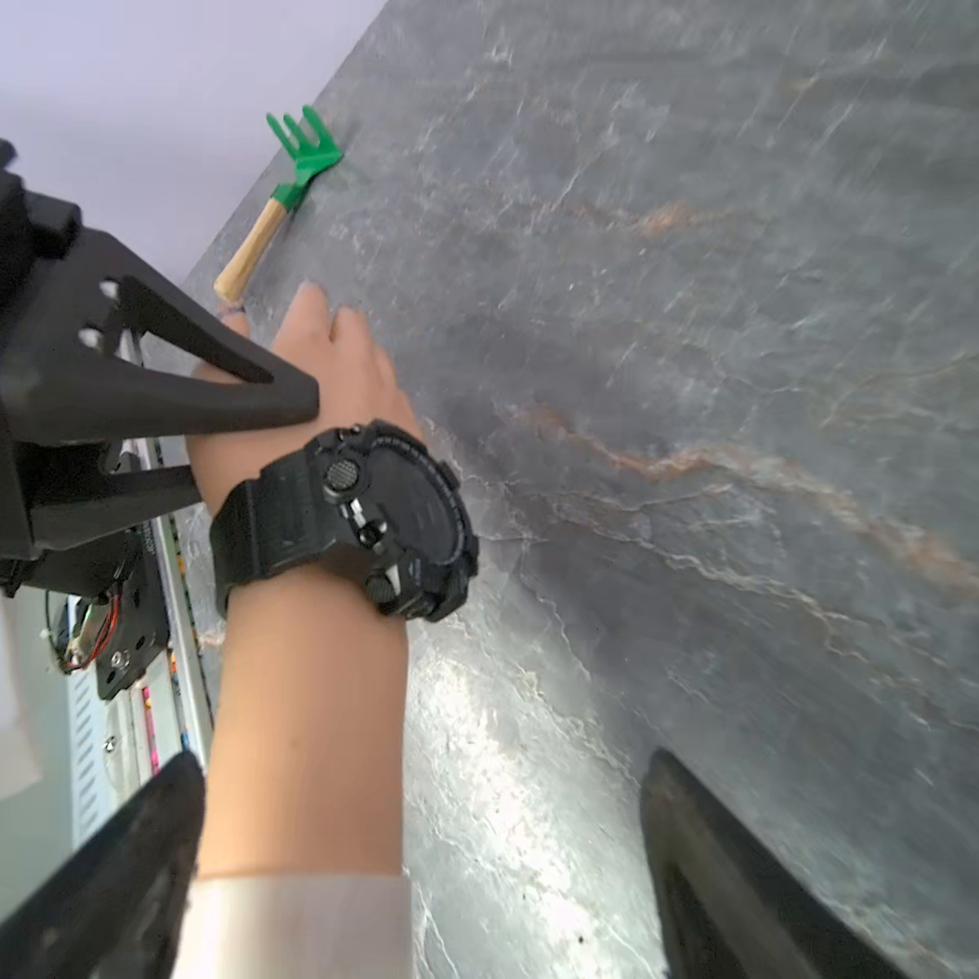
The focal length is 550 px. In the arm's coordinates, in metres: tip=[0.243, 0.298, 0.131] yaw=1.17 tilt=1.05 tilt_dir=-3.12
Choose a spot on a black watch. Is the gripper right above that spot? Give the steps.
Black watch: at (355, 504)
Where the gripper would land: (628, 778)
Offset right in the picture ≈ -0.029 m
Offset up in the picture ≈ 0.061 m
Picture right, in the arm's axes = (cos(yaw), sin(yaw)) = (cos(1.17), sin(1.17)) = (0.390, 0.921)
Picture up, in the arm's axes = (-sin(yaw), cos(yaw)) = (-0.921, 0.390)
Move = offset right × picture right + offset up × picture up = -0.029 × (0.390, 0.921) + 0.061 × (-0.921, 0.390) = (-0.067, -0.003) m
Goal = tip + move = (0.243, 0.298) + (-0.067, -0.003) = (0.176, 0.295) m
Length of the move = √((-0.067)² + (-0.003)²) = 0.067 m
Lined up (within 0.02 m)? 0.067 ≥ 0.02, so no
